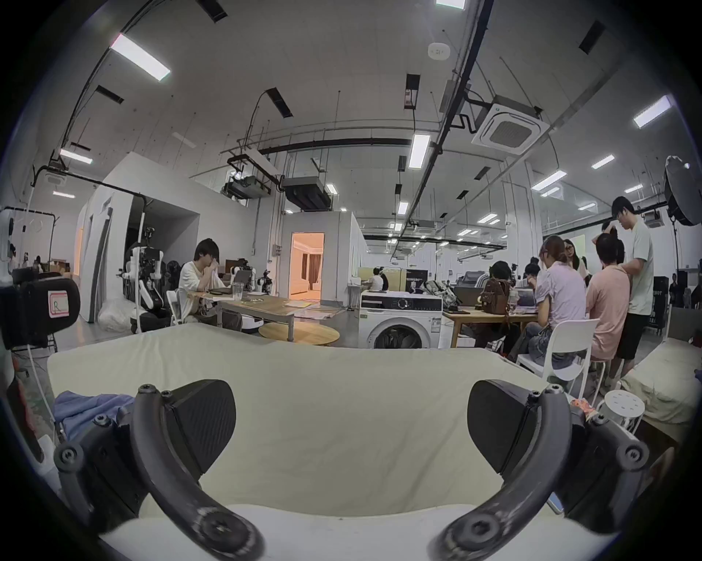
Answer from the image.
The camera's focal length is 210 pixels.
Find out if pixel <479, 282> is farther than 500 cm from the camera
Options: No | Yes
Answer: No
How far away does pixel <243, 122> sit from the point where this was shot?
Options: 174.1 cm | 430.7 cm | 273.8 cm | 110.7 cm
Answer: 430.7 cm
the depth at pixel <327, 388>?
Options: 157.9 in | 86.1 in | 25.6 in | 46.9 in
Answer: 25.6 in
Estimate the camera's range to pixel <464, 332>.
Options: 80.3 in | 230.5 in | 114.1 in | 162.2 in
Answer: 80.3 in
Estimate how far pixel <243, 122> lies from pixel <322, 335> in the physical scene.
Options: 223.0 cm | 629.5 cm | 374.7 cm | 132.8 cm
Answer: 629.5 cm
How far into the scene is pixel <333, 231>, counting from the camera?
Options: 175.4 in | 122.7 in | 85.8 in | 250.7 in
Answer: 250.7 in
